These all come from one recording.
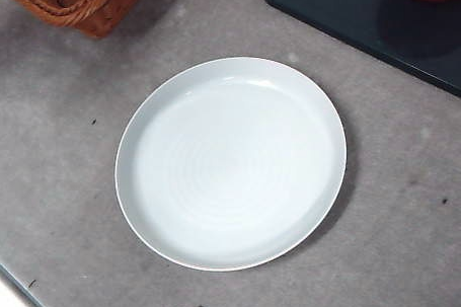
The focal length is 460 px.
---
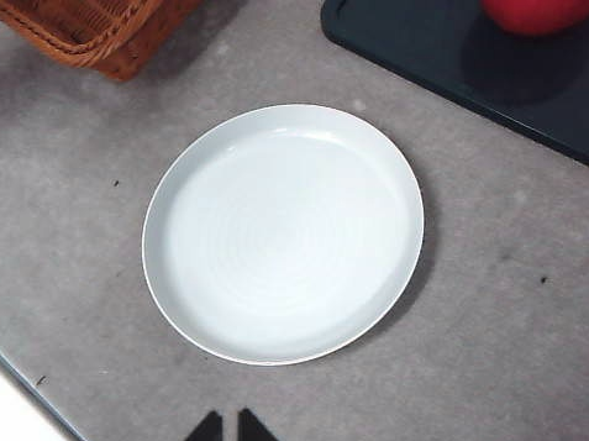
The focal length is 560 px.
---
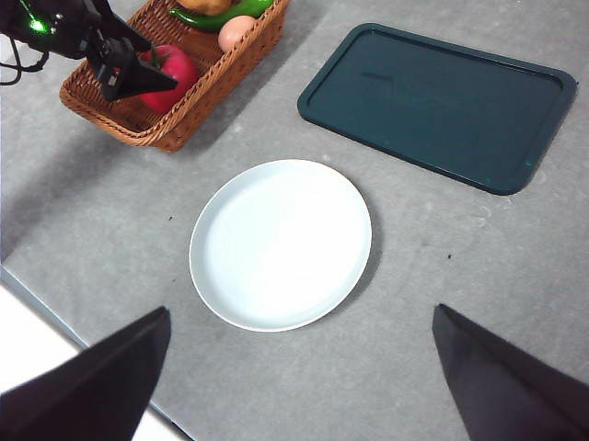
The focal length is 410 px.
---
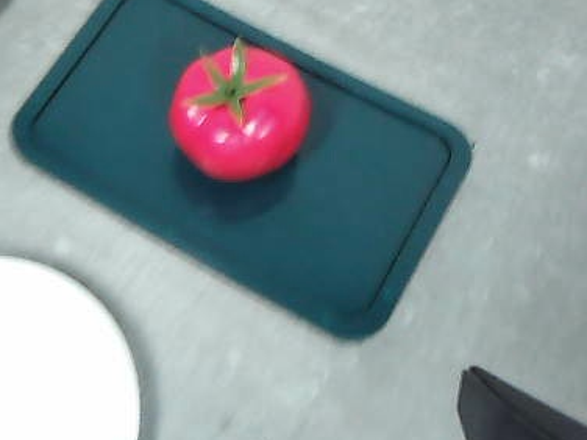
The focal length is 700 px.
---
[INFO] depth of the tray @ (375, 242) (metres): 0.429
